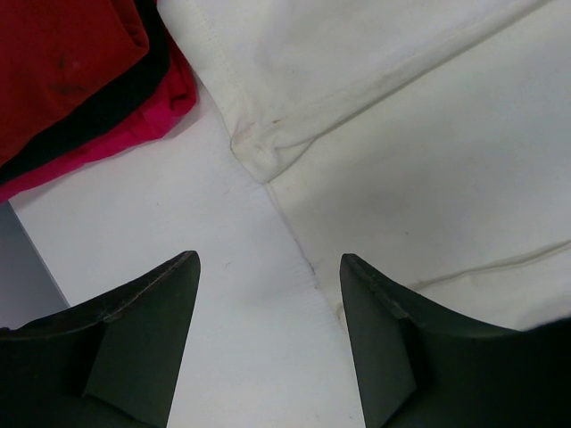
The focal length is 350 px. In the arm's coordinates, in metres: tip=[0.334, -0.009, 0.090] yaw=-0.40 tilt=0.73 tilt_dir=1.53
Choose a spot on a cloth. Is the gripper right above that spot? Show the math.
Cloth: at (64, 48)
Spot straight below the gripper: (310, 222)
Offset right in the image ≈ -0.096 m
Offset up in the image ≈ 0.090 m
Image right, in the arm's axes = (cos(yaw), sin(yaw)) = (cos(-0.40), sin(-0.40)) = (0.921, -0.389)
Image up, in the arm's axes = (-sin(yaw), cos(yaw)) = (0.389, 0.921)
Move = offset right * image right + offset up * image up = -0.096 * (0.921, -0.389) + 0.090 * (0.389, 0.921) = (-0.053, 0.120) m
Target = tip + move = (0.334, -0.009) + (-0.053, 0.120) = (0.281, 0.111) m
Length of the move = sqrt((-0.053)^2 + 0.120^2) = 0.131 m
Lined up (within 0.02 m)? 0.131 >= 0.02, so no
